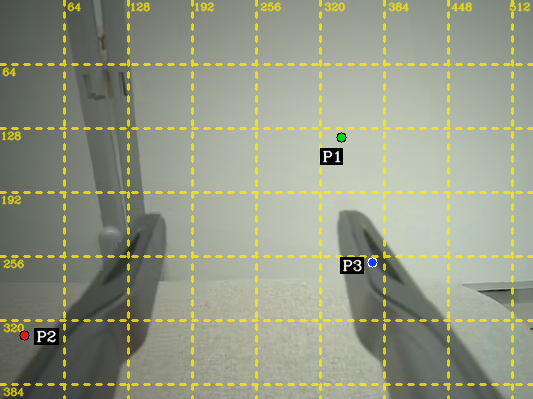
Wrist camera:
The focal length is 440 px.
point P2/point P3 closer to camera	Point P3
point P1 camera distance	66.6 cm
